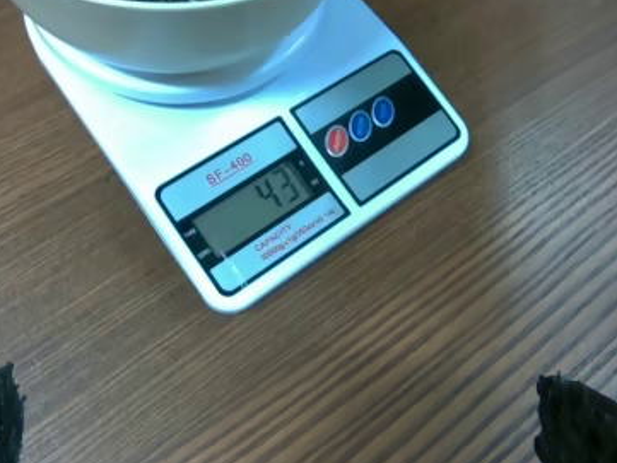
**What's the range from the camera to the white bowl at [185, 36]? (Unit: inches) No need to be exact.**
7 inches

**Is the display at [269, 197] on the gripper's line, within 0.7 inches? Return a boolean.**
false

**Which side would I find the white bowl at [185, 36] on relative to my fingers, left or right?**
left

